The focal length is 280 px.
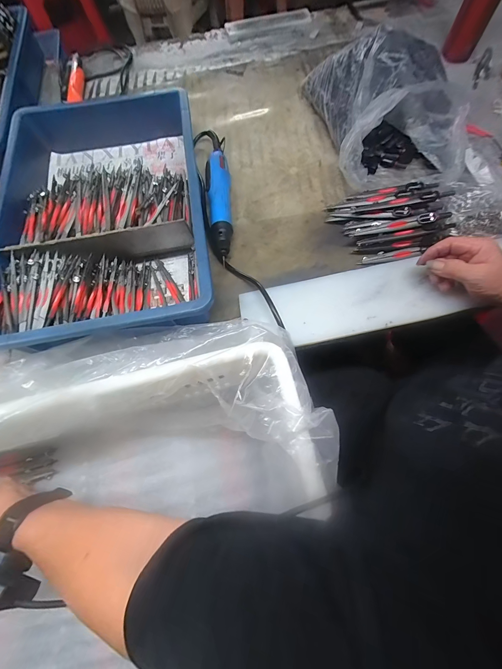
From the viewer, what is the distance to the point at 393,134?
1.593 feet

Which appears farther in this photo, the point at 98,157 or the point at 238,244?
the point at 98,157

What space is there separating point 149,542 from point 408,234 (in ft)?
1.514

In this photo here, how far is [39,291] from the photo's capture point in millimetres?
350

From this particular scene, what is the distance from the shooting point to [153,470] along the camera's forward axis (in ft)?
1.122

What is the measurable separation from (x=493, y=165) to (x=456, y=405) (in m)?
0.470

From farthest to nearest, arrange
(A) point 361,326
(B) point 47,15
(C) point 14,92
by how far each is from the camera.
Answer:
(B) point 47,15, (C) point 14,92, (A) point 361,326

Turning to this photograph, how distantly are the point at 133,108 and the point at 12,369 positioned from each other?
487mm

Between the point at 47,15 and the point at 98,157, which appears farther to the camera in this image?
the point at 47,15

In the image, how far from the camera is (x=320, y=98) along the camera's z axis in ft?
1.751

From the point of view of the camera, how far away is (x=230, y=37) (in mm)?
684

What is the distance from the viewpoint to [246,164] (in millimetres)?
515

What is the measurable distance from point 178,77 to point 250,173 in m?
0.346

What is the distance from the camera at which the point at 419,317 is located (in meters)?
0.370

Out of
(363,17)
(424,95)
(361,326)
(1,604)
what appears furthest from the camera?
(363,17)

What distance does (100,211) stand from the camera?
390 millimetres

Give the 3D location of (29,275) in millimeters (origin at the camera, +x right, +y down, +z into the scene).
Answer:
(-280, -75, 352)

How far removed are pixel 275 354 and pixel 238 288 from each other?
165mm

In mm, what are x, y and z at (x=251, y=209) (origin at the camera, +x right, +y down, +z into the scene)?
(1, -211, 472)

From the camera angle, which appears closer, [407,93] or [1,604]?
[1,604]

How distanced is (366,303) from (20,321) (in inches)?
17.48

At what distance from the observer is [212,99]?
23.45 inches

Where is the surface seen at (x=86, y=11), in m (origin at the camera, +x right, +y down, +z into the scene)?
(-0.886, -1.735, 1.498)
